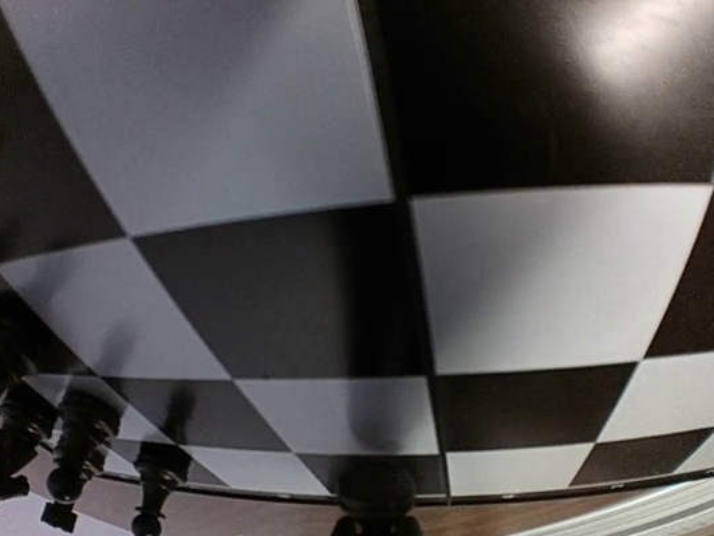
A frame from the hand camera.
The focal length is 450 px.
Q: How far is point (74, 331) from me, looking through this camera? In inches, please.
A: Estimated at 2.6in.
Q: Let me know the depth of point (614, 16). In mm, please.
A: Looks like 27mm.
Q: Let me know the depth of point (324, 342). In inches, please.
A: Depth: 2.4in.
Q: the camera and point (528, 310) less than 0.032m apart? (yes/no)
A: no
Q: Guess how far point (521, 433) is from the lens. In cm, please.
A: About 7.7cm from the camera.
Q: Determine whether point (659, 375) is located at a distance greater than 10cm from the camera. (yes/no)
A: no
